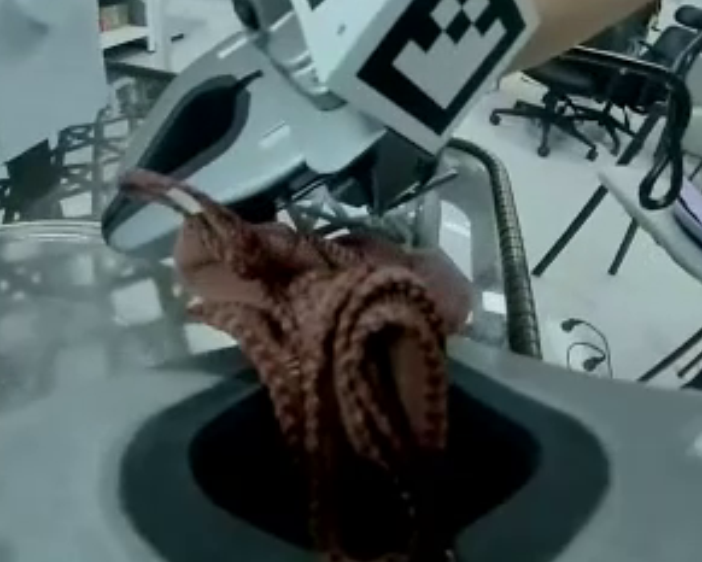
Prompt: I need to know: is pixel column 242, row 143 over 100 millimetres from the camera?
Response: yes

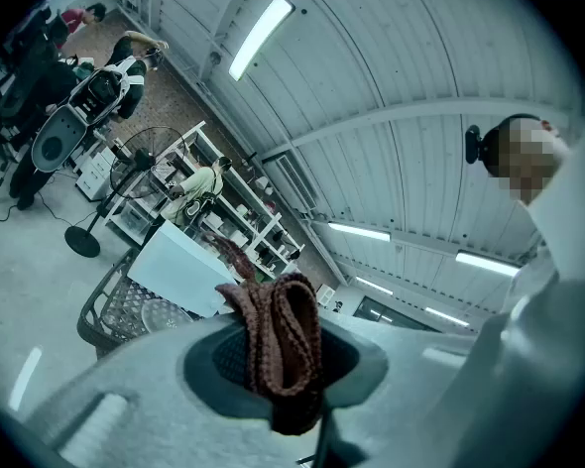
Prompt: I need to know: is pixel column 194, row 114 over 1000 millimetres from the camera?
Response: yes

